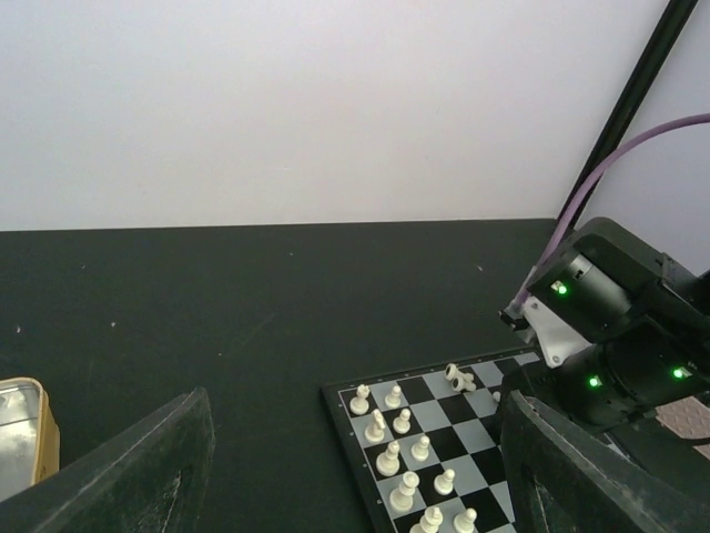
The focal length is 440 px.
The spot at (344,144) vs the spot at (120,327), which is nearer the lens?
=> the spot at (120,327)
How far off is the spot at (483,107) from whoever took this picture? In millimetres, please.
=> 732 mm
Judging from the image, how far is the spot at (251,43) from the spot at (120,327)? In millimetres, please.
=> 382 mm
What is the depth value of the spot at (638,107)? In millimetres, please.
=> 813 mm
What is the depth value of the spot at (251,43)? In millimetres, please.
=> 555 mm
